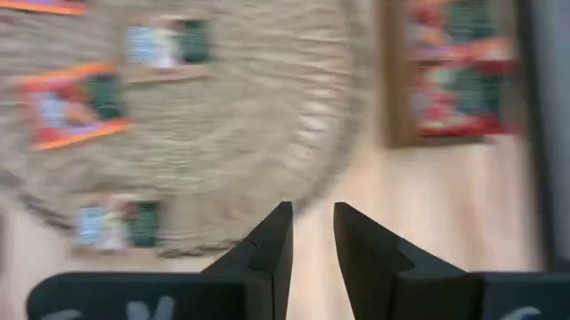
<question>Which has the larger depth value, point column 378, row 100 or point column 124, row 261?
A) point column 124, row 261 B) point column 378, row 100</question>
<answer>B</answer>
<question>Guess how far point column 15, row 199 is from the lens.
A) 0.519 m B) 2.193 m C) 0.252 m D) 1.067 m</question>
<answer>C</answer>
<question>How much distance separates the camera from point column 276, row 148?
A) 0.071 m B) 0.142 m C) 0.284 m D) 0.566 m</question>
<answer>C</answer>
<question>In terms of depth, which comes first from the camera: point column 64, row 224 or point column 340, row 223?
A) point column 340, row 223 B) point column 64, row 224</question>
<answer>A</answer>
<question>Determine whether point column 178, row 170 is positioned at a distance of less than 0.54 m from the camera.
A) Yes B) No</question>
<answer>A</answer>
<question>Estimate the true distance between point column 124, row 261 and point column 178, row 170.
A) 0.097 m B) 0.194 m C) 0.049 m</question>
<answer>A</answer>
